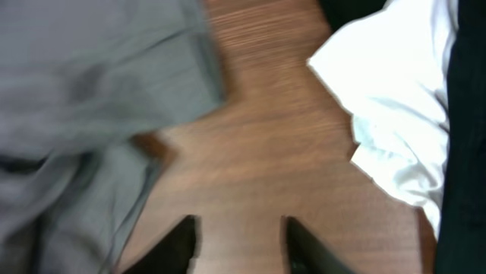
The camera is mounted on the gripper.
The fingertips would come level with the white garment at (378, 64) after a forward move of 5.2 inches.
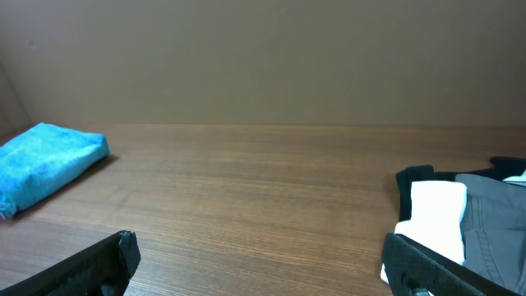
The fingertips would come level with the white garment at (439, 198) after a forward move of 7.2 inches.
